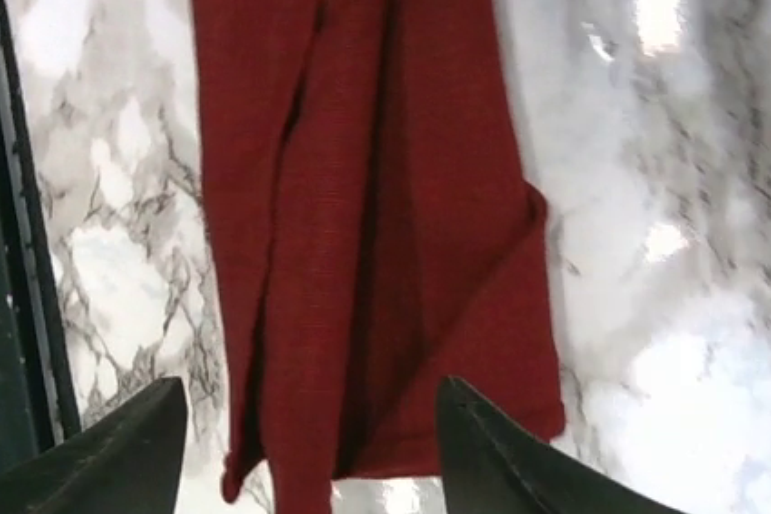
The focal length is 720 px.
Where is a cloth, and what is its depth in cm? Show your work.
Location: (381, 251)
Endpoints: (206, 213), (533, 190)
Span in pixels = sqrt((533 - 206)**2 + (213 - 190)**2) = 328 px
True span ~ 10.1 cm
Depth = focal length * true span / span in pixels = 720 * 10.1 / 328 = 22.2 cm
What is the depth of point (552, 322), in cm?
21.7
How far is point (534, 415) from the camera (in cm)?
21.6
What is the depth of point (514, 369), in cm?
21.5
